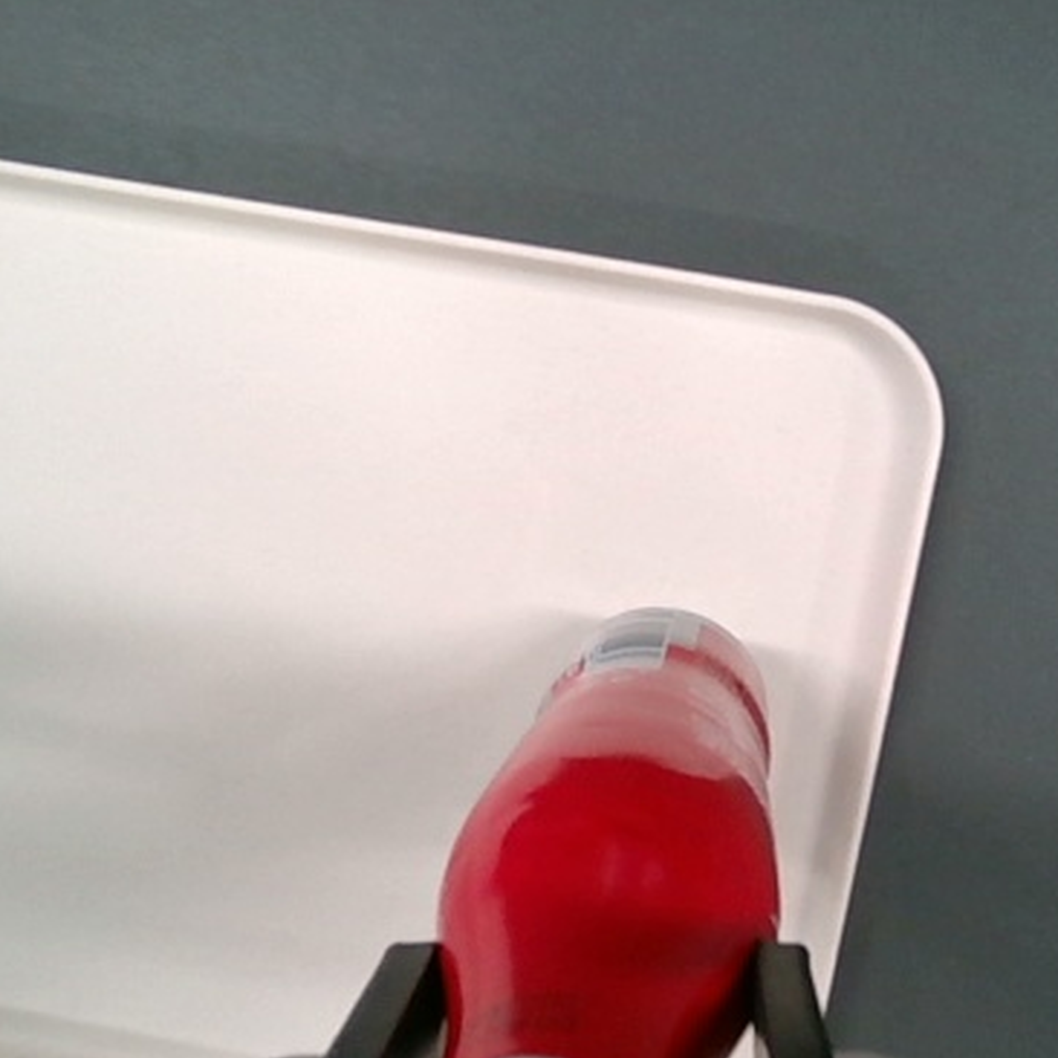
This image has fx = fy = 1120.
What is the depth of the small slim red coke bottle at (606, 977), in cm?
13.9
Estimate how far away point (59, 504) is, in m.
0.324
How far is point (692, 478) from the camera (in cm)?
31.4
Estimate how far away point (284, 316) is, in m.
0.313
